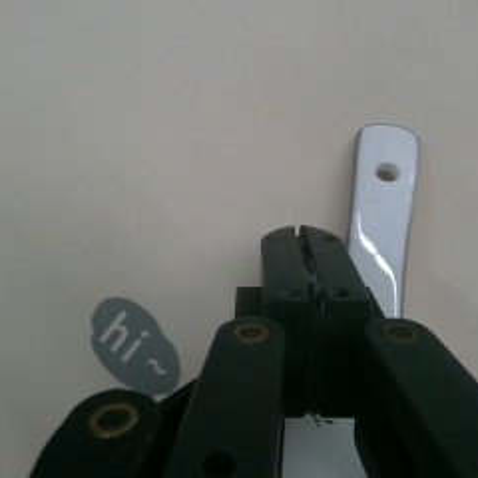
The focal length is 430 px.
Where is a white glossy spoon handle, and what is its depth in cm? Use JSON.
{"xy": [381, 214], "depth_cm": 12.5}
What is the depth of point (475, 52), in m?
0.137
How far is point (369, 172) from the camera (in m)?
0.129
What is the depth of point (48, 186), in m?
0.139
